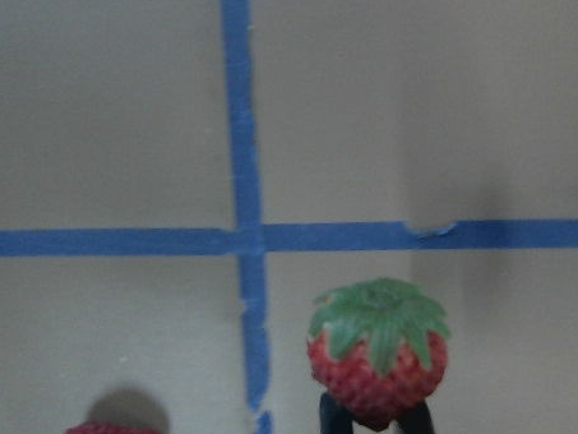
Along the viewing direction, how far away is the surface at x=225, y=282? No need to be exact. Roughly 21 centimeters.
Distance of the surface at x=12, y=421 from the lens? No need to be exact. It's roughly 23 centimeters from the lens.
I want to know how far the surface at x=239, y=423 is from the surface at x=116, y=141. No need to be exact. About 11 centimeters.
How far back from the lens is the surface at x=172, y=29? No need to be exact. I'd estimate 20 centimeters.
Let me check the distance from the surface at x=225, y=282 to the surface at x=172, y=29. No need to be exact. It comes to 9 centimeters.
What's the range from the camera to the surface at x=239, y=423? No need to be exact. The depth is 21 centimeters.
depth from camera for the surface at x=428, y=58
No need to be exact. Looks like 19 centimeters.
